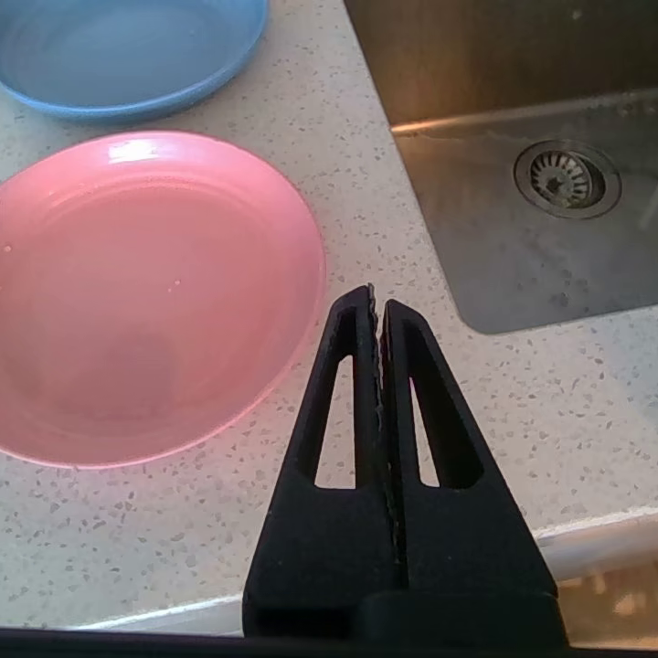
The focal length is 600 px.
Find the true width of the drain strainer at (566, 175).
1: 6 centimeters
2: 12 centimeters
2: 12 centimeters
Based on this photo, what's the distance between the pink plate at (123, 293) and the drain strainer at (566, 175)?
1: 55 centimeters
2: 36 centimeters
1: 55 centimeters
